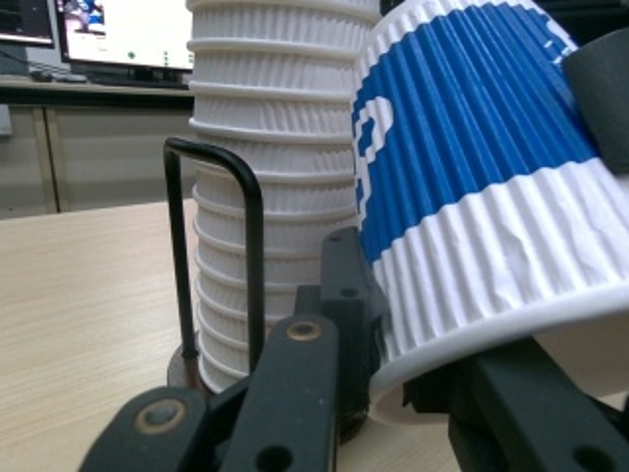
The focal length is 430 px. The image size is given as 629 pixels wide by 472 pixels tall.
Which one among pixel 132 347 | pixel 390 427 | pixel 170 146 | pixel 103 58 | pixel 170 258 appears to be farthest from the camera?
pixel 103 58

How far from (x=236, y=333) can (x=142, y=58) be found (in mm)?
1829

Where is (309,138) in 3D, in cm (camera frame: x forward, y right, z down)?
(15.6, -0.2, -3.5)

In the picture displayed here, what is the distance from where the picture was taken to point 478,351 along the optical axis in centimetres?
6.2

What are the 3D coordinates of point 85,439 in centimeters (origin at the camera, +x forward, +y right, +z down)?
(19.0, -10.0, 8.9)

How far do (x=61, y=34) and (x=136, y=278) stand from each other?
163.3cm

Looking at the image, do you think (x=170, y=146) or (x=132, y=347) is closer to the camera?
(x=170, y=146)

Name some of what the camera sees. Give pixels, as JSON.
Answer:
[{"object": "black wire holder", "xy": [252, 227]}]

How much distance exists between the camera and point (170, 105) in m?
1.424

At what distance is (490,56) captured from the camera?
0.079m

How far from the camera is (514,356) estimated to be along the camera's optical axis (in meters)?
0.061

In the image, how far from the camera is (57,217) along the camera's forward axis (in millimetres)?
459

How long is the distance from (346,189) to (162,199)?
1.644m

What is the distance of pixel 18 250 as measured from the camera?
1.232 ft

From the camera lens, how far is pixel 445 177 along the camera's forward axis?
0.076m

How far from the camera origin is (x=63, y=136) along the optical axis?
143.7cm

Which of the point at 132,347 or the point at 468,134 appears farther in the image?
the point at 132,347
